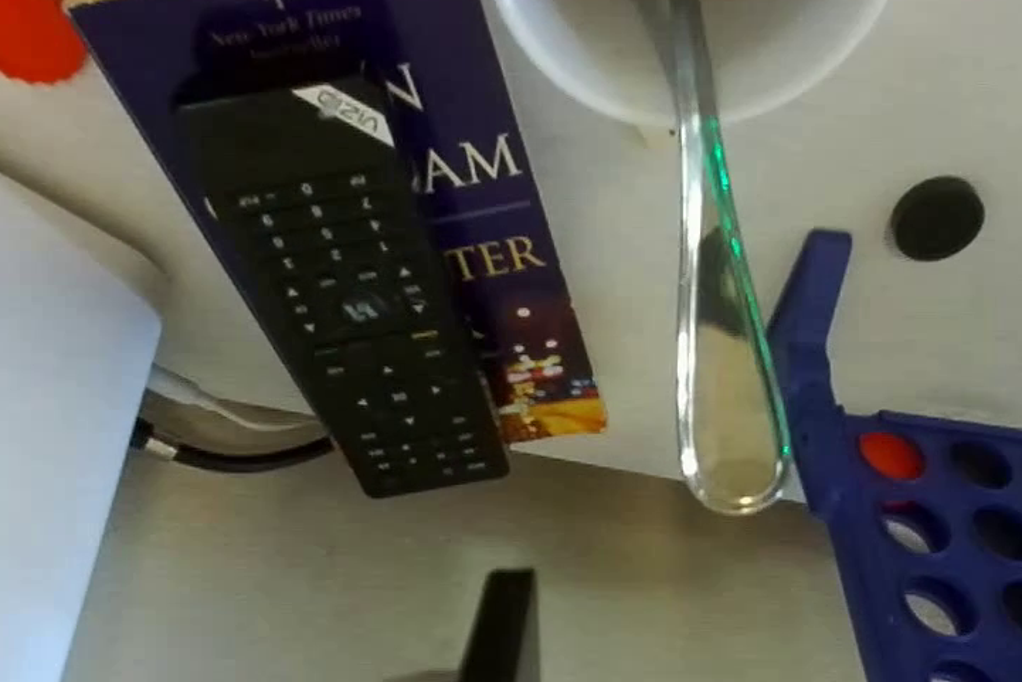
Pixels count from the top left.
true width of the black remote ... 59 millimetres
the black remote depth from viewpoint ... 272 millimetres
